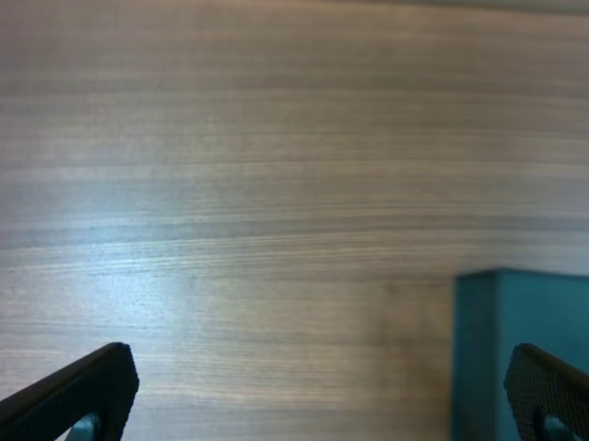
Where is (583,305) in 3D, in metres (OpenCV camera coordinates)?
(0.193, 0.057, 0.250)

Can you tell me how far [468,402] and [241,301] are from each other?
0.634ft

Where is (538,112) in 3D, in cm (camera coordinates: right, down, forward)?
(23.5, -10.5, 36.6)

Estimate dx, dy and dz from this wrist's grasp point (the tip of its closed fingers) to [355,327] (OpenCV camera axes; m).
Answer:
(0.045, 0.056, 0.235)

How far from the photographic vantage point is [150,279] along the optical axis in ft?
1.126

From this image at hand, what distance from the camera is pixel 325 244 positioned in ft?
1.133

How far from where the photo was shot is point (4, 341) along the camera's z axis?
0.336 metres

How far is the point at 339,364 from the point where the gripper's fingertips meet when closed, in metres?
0.246

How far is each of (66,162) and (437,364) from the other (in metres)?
0.366

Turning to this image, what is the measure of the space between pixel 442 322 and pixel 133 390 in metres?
0.286

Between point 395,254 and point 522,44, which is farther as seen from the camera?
point 522,44

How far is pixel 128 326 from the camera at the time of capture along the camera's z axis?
33.6 cm

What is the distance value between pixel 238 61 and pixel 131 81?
10.1cm

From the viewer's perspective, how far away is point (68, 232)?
35.4 centimetres

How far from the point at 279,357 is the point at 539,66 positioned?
37.2 cm

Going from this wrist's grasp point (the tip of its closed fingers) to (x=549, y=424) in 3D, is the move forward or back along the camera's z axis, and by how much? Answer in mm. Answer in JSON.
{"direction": "back", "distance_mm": 17}

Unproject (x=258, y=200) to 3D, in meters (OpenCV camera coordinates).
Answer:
(-0.031, -0.018, 0.355)

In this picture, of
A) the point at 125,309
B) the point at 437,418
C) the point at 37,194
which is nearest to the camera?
the point at 437,418

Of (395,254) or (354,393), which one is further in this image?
(395,254)

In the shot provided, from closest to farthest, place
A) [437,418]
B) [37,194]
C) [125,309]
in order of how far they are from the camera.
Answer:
1. [437,418]
2. [125,309]
3. [37,194]

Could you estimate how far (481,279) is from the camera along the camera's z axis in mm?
281

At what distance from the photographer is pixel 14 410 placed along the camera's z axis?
0.065m

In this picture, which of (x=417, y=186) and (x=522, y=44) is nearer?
(x=417, y=186)

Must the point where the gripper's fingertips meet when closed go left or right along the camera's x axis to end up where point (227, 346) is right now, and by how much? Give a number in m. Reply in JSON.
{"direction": "left", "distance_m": 0.060}

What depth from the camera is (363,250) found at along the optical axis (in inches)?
13.51

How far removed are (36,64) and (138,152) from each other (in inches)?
5.27

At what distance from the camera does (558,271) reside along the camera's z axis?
1.097ft
